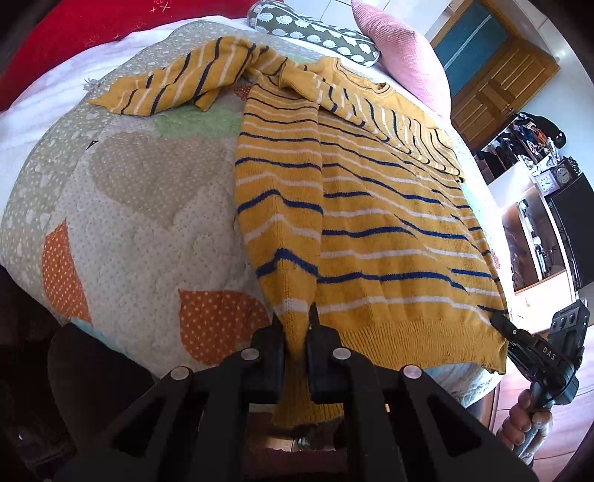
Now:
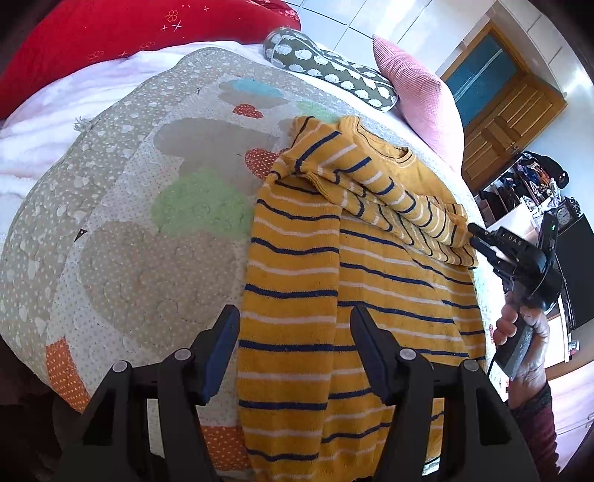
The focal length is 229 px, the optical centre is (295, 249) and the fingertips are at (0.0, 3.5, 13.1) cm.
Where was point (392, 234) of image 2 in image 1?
[365, 129]
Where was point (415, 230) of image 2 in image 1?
[389, 130]
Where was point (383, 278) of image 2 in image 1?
[358, 157]
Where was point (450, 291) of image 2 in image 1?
[436, 186]
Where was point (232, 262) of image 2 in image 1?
[223, 151]
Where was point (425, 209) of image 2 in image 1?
[399, 120]
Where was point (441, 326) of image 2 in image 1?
[427, 205]
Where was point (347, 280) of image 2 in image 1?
[325, 151]
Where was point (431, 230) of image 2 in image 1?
[406, 134]
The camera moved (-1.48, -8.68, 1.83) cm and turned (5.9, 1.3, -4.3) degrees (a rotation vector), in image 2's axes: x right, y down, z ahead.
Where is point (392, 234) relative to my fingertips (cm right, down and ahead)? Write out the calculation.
Same point in image 1: (365, 129)
Lens distortion: too large to triangulate
Depth ≈ 25.5 cm
Right of the camera ≈ 11.6 cm
Down from the camera ≈ -1.7 cm
Offset = (right, down, depth) - fingertips = (11.6, -1.7, 25.5) - (0.0, 3.5, 13.1) = (11.6, -5.2, 12.4) cm
Is that point where the fingertips would close? no
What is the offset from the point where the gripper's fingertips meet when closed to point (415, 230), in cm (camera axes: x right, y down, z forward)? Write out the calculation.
Same point in image 1: (389, 130)
Lens distortion: too large to triangulate
Depth ≈ 28.3 cm
Right of the camera ≈ 16.5 cm
Down from the camera ≈ -2.6 cm
Offset = (right, down, depth) - fingertips = (16.5, -2.6, 28.3) - (0.0, 3.5, 13.1) = (16.5, -6.1, 15.2) cm
Is that point where the fingertips would close? no
